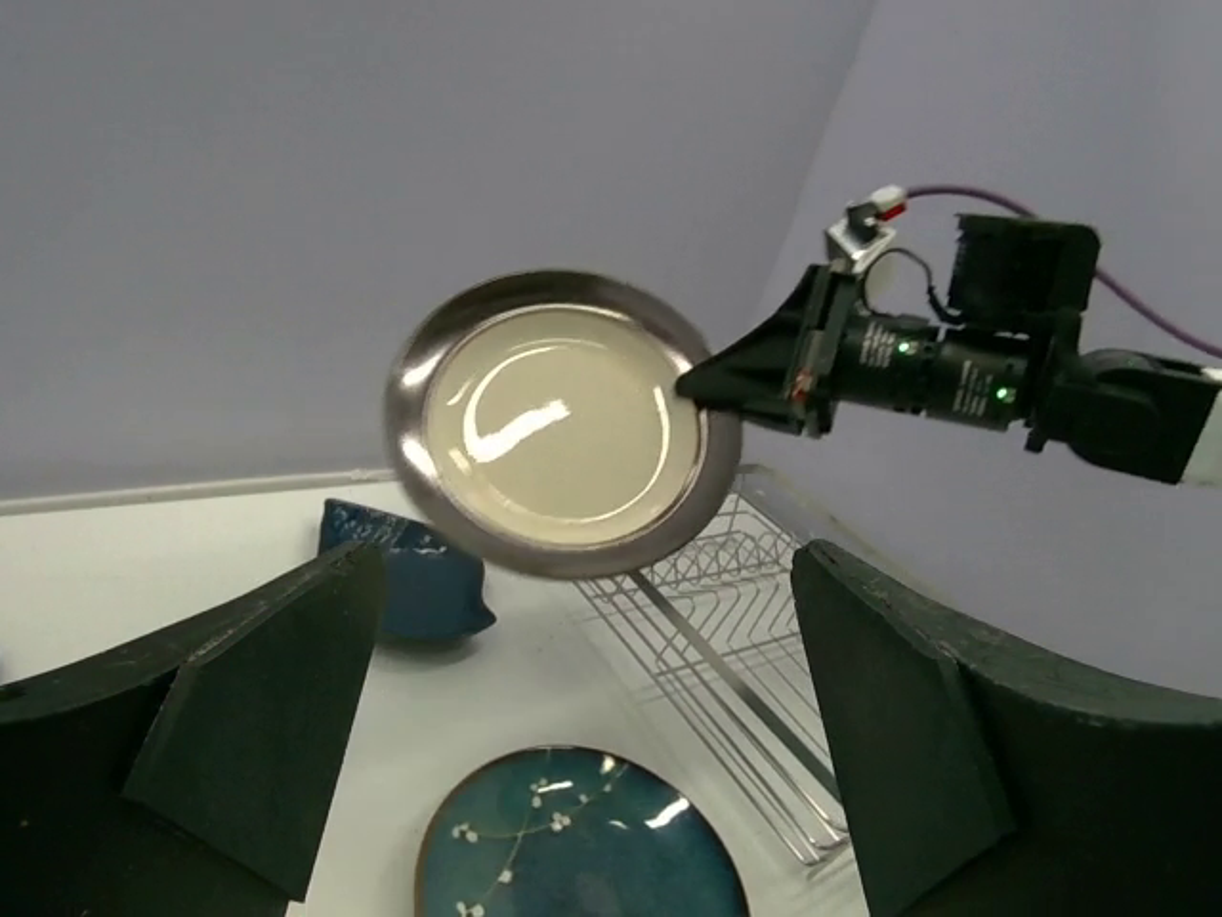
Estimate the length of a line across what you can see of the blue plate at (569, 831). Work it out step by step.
Real size ≈ 19.7 cm
Opposite edges: (426, 831), (713, 831)
Apparent size = 713 − 426 = 287 px
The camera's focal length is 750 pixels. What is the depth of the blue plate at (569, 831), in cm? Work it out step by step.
Distance = focal length × real size / apparent size = 750 × 19.7 / 287 = 51.5 cm
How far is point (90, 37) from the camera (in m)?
0.519
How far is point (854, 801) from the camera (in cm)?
11.5
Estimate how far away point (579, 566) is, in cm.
42.6
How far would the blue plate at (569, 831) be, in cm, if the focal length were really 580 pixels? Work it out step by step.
Distance = focal length × real size / apparent size = 580 × 19.7 / 287 = 39.8 cm
